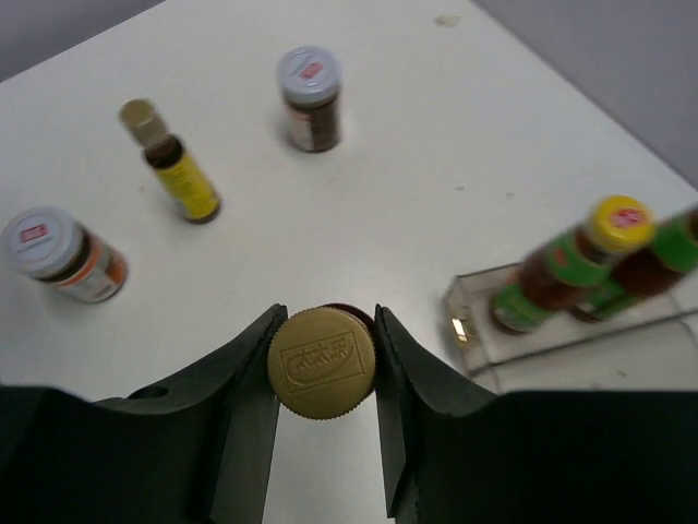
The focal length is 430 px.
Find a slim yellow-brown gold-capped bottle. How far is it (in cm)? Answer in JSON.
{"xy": [322, 367], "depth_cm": 10.7}
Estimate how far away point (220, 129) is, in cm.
50.5
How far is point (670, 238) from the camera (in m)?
0.287
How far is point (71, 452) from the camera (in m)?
0.038
